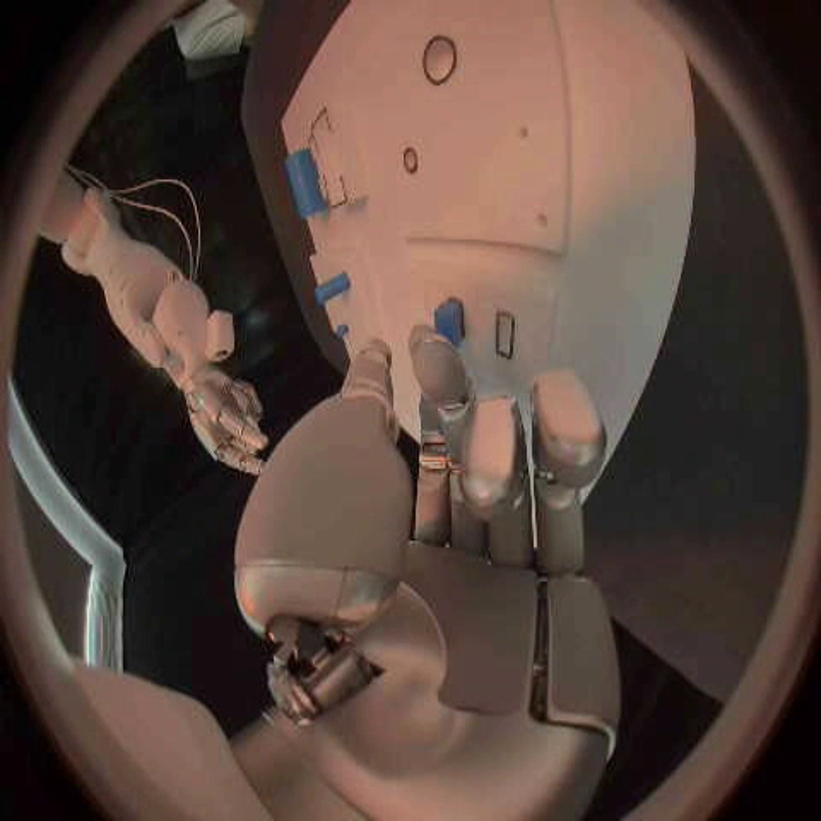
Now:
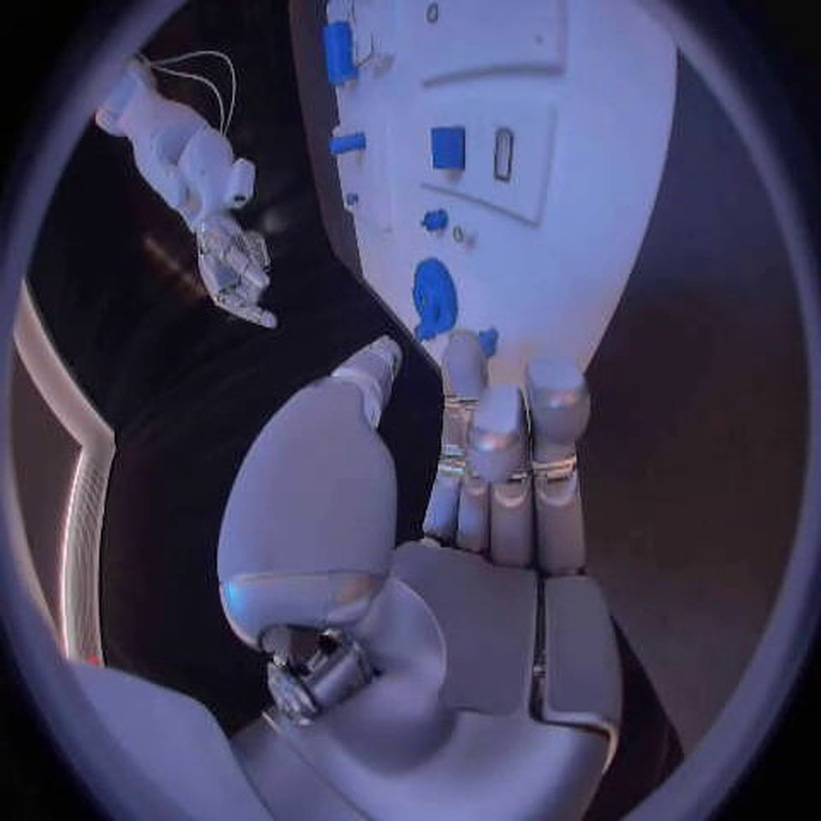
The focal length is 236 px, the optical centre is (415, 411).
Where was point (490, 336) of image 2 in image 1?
hidden
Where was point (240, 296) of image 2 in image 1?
[238, 449]
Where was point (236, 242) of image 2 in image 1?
[226, 397]
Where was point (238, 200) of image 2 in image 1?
[220, 355]
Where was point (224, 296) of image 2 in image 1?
[222, 451]
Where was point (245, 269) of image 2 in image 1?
[241, 432]
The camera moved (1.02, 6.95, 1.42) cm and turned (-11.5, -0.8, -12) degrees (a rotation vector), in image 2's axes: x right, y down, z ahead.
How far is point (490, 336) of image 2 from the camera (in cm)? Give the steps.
Match in image 1: hidden, so can't triangulate
Depth ≈ 18.1 cm
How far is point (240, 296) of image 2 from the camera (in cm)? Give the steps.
Match in image 1: (238, 449)
Lens distortion: too large to triangulate
Depth ≈ 28.5 cm
